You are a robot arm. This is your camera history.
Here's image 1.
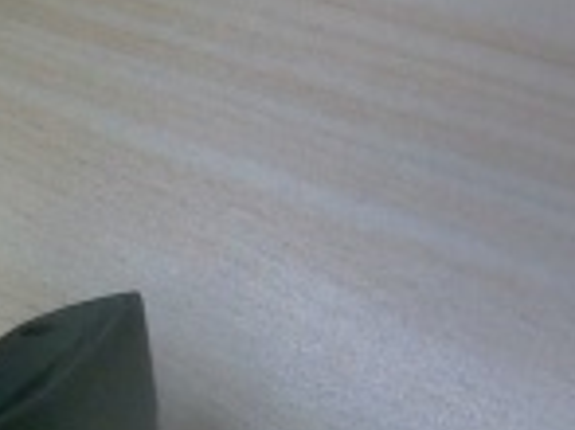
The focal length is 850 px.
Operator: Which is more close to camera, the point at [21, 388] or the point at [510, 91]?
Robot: That's the point at [21, 388].
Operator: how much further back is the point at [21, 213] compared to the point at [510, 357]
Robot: That's about 2.6 centimeters.
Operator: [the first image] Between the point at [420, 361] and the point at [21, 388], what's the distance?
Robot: It's about 4.8 centimeters.
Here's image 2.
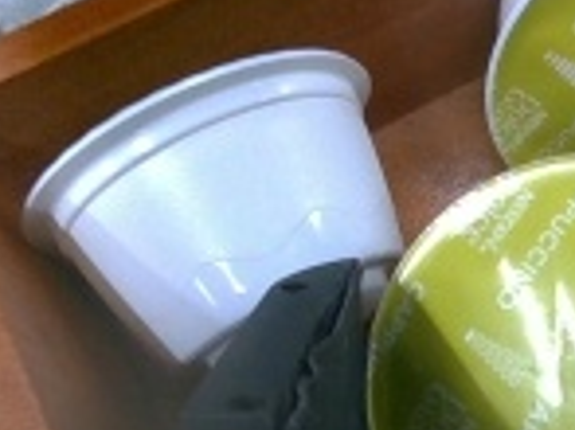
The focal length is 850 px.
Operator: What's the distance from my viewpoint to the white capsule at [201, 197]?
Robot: The white capsule at [201, 197] sits about 11.2 centimeters away.
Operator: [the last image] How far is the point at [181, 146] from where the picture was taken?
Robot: The camera is 11.3 centimeters from the point at [181, 146].
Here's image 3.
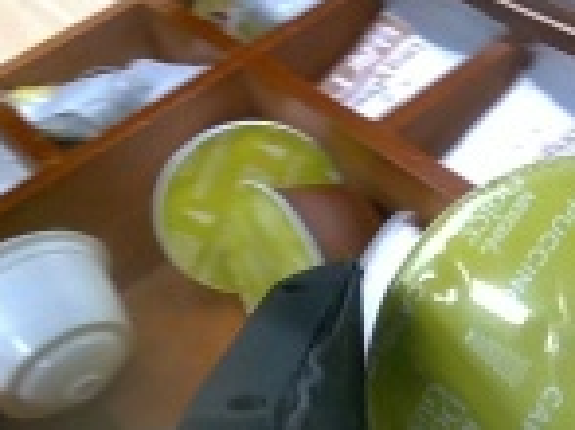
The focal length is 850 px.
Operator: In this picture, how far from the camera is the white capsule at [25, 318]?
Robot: Estimated at 23.6 centimeters.
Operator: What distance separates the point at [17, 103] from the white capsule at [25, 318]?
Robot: My estimate is 8.6 centimeters.
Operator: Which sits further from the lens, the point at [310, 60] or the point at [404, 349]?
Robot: That's the point at [310, 60].
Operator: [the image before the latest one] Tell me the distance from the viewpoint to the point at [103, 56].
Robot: Maybe 12.3 centimeters.
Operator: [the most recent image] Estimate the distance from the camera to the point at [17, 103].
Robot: 29.4 centimeters, roughly.
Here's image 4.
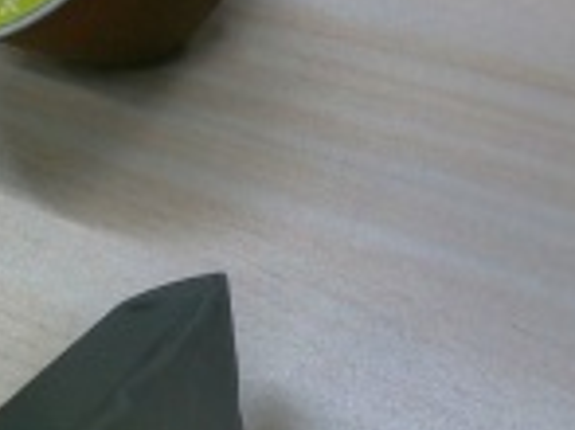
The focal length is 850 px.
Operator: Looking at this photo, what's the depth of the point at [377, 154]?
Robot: 12.6 centimeters or so.
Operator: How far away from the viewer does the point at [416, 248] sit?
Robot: 11.7 centimeters.
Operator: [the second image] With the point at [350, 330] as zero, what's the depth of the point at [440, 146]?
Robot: That's about 6.9 centimeters.
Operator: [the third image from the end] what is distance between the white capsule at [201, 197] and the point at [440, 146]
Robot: 6.0 centimeters or so.
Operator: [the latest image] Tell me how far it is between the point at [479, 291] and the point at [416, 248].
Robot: About 1.1 centimeters, straight-line.
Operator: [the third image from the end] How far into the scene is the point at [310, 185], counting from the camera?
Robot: It's about 11.4 centimeters away.
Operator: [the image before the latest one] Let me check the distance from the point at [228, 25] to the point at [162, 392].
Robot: The distance is about 13.6 centimeters.
